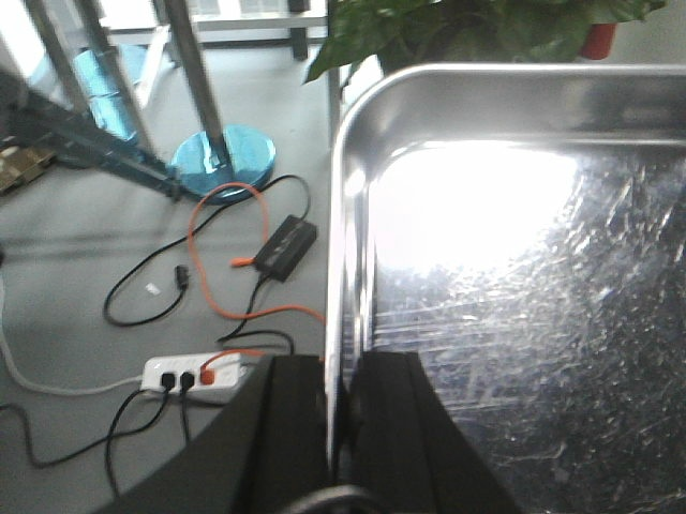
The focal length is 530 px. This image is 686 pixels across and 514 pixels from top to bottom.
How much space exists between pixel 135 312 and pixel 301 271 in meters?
0.40

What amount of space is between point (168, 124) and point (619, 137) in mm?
1646

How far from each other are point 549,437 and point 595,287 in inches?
2.37

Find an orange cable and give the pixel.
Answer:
[265,213]

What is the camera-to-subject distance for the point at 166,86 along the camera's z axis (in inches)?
72.22

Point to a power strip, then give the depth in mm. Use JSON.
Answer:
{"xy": [199, 376], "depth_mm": 1105}

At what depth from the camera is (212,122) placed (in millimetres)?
1373

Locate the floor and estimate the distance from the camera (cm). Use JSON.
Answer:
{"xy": [97, 258], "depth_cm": 135.0}

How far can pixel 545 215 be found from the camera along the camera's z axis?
21.4 centimetres

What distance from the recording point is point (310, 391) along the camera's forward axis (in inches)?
4.07

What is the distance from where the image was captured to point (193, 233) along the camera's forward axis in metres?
1.39

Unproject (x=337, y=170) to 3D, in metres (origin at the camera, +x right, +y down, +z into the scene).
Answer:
(0.002, -0.022, 0.192)

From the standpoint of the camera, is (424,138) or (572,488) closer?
(572,488)

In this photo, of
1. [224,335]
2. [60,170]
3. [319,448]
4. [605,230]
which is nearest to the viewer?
[319,448]

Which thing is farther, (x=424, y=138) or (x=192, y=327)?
(x=192, y=327)

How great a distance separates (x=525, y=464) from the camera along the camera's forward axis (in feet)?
0.57

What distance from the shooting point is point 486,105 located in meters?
0.22

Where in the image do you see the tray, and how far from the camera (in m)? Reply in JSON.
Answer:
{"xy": [513, 321], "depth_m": 0.195}

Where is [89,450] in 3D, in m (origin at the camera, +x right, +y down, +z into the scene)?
(-0.477, 0.430, 1.049)

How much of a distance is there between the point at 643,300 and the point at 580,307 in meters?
0.03

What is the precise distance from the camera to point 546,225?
0.21 metres
